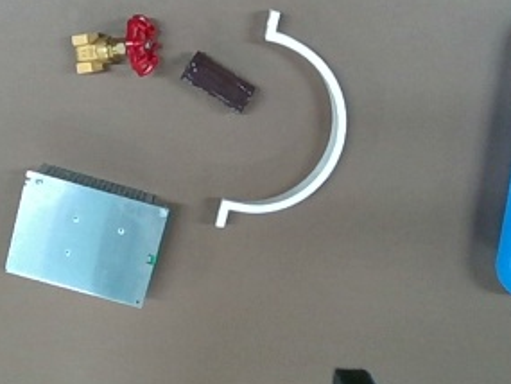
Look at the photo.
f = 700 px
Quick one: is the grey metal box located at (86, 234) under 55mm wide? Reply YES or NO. NO.
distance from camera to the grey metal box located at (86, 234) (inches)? About 24.5in.
